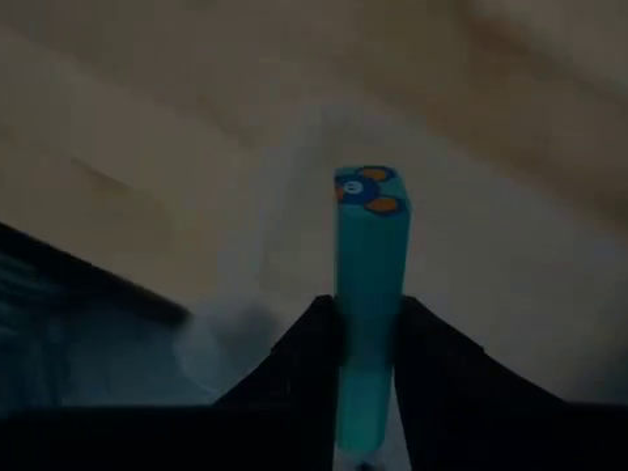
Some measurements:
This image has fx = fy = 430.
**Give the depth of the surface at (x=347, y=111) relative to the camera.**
around 180 millimetres

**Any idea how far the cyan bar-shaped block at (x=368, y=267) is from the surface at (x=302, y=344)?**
around 19 millimetres

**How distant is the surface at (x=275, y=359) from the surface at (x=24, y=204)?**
around 225 millimetres

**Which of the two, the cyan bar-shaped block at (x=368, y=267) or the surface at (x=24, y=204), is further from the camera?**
the surface at (x=24, y=204)

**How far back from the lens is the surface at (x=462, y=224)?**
around 192 millimetres

